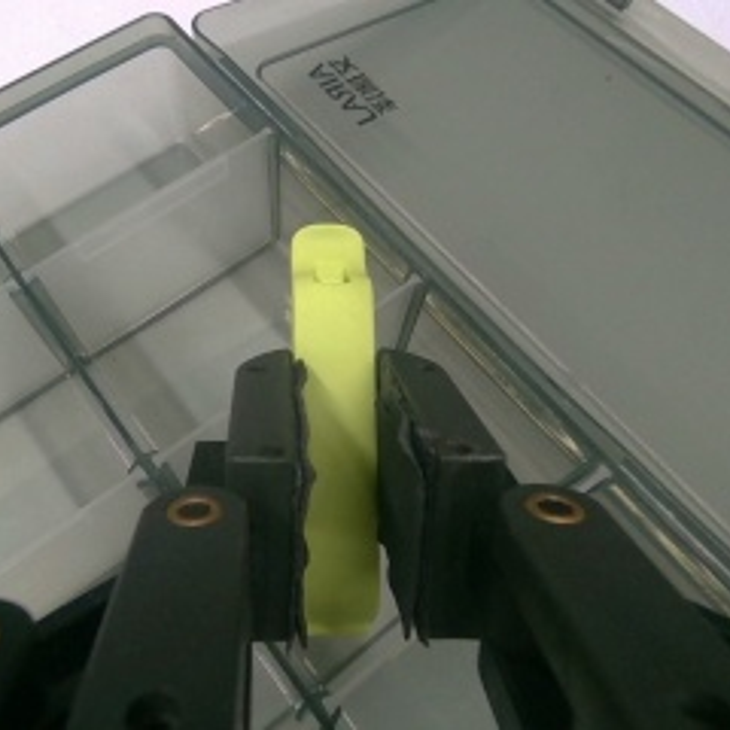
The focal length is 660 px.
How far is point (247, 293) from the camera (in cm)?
17.7
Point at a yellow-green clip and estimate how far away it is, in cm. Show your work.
Location: (333, 442)
Edges: (331, 223), (340, 636)
Apparent span = sqrt((340 - 331)**2 + (636 - 223)**2) = 413 px
True span ~ 5.7 cm
Depth = focal length * true span / apparent span = 660 * 5.7 / 413 = 9.1 cm
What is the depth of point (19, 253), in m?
0.182
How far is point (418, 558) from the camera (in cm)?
7.6
